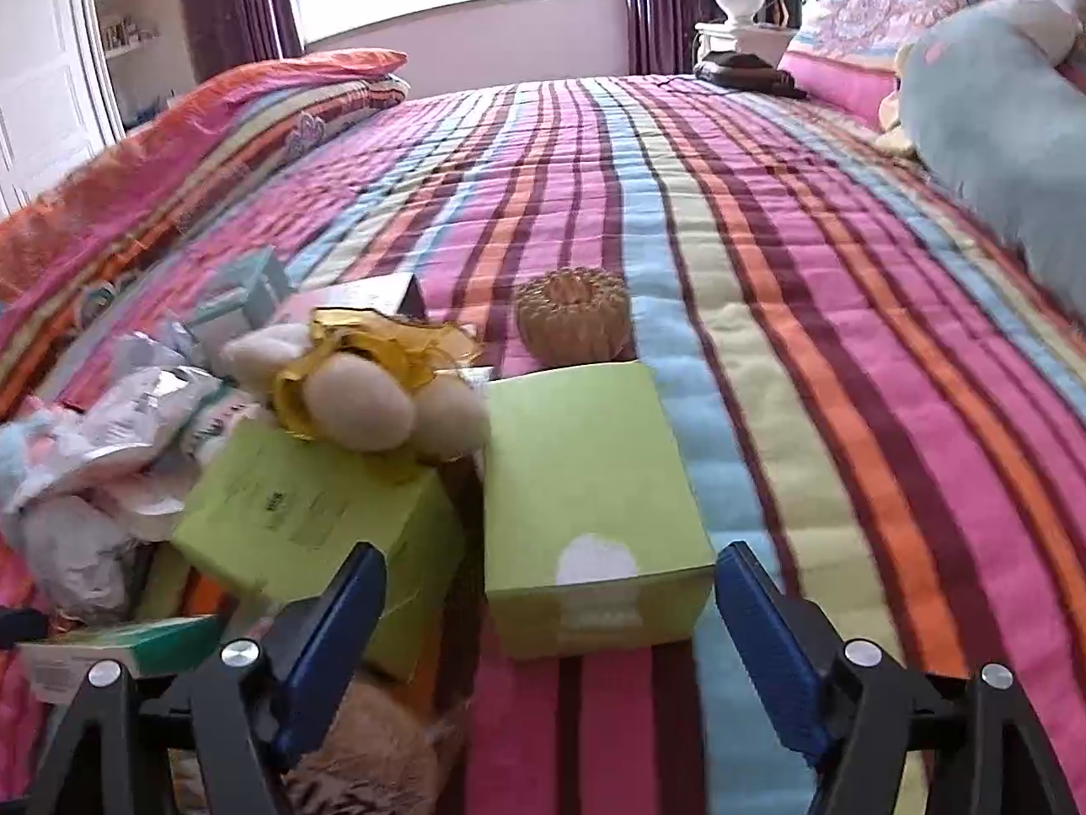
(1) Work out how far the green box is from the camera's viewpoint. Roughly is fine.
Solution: 14 cm
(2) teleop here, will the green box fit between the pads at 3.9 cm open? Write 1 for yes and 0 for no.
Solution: 0
